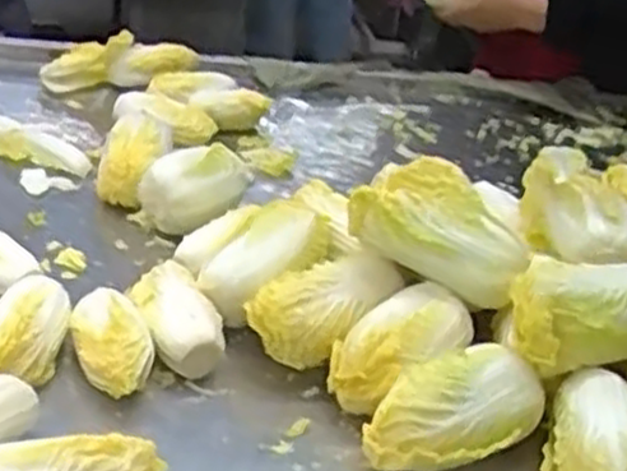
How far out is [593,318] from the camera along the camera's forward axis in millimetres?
689

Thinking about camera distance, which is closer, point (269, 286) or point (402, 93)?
point (269, 286)

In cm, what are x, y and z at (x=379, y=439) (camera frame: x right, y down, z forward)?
(4.4, 13.7, 64.4)

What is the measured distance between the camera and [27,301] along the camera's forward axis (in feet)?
2.279

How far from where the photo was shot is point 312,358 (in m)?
0.736

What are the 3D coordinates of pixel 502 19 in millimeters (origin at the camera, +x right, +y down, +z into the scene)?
(255, -291, 1300)

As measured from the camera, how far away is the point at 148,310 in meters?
0.741

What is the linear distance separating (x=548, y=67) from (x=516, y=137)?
0.151 m

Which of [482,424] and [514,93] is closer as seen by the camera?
[482,424]

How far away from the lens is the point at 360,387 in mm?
698

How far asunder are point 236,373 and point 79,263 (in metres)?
0.190

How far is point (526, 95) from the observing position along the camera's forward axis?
52.69 inches

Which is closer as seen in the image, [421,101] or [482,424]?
[482,424]

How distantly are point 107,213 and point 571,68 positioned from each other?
0.690 metres

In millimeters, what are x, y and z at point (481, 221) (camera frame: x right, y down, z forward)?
(135, -11, 780)

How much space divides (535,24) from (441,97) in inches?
6.12

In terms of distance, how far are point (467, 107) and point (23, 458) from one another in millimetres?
916

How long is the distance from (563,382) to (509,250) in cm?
11.3

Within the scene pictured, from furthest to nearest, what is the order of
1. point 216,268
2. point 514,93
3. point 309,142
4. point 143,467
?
point 514,93 → point 309,142 → point 216,268 → point 143,467

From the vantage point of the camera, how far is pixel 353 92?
4.349ft

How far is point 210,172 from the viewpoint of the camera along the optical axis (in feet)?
2.974

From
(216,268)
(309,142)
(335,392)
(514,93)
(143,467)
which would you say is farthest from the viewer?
(514,93)

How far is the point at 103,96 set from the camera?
118.2 cm
